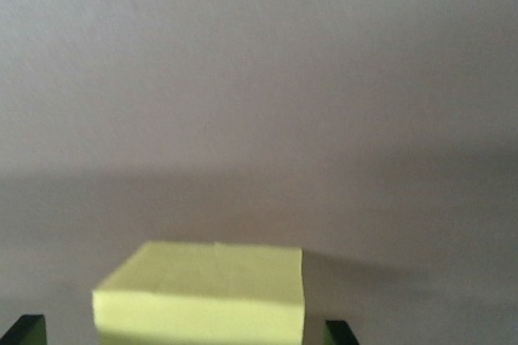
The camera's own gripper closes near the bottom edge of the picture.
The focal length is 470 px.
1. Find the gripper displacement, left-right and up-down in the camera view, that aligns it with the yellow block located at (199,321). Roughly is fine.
Right by 1 cm / up by 2 cm
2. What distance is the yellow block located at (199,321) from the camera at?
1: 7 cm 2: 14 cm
2
